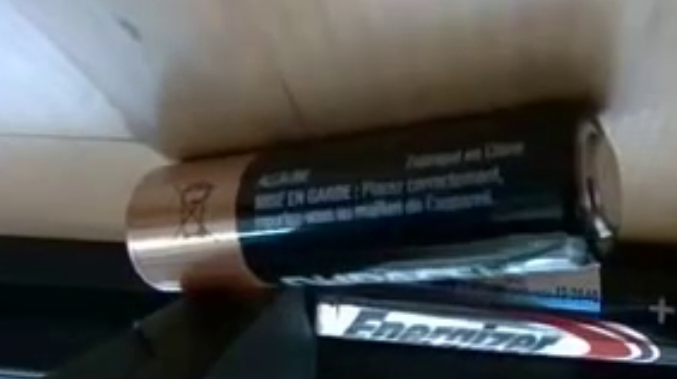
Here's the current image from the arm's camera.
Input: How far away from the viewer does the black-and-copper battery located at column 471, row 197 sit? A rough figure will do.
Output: The camera is 6 centimetres from the black-and-copper battery located at column 471, row 197.
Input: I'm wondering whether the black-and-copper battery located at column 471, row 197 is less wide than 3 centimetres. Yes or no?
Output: yes
